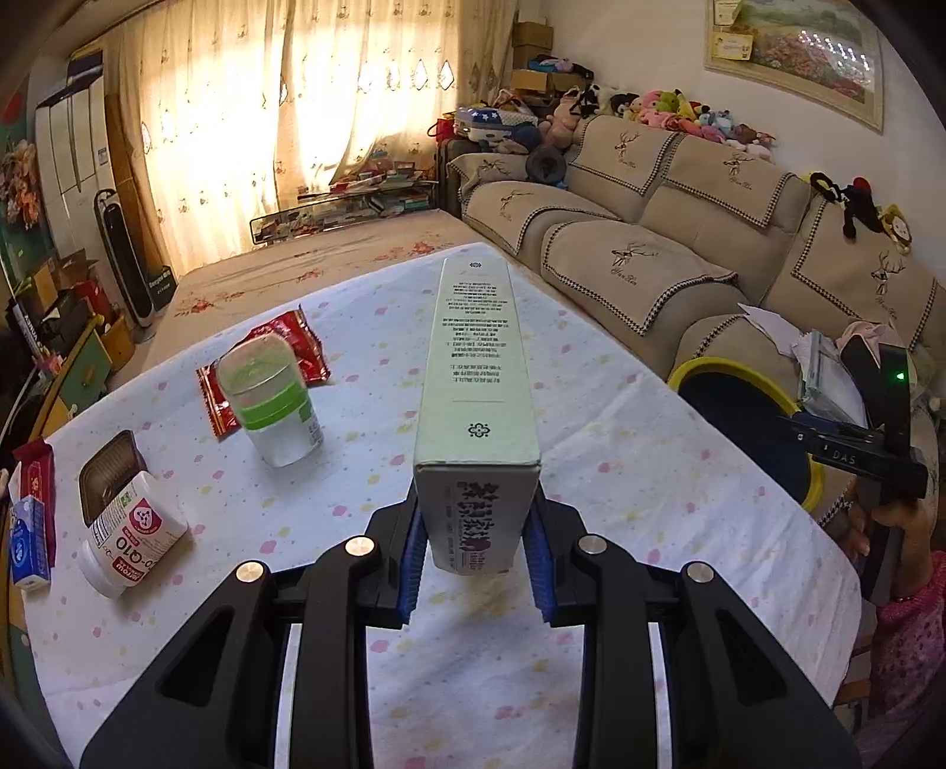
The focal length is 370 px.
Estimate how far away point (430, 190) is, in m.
2.17
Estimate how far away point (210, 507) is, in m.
0.18
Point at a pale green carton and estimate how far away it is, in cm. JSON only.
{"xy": [476, 367], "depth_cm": 9.4}
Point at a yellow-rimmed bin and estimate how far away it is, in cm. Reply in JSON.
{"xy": [745, 379], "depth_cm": 37.3}
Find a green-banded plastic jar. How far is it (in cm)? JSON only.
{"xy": [275, 403], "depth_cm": 17.9}
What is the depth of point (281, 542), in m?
0.17
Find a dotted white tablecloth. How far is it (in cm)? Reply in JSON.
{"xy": [621, 474], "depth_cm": 21.5}
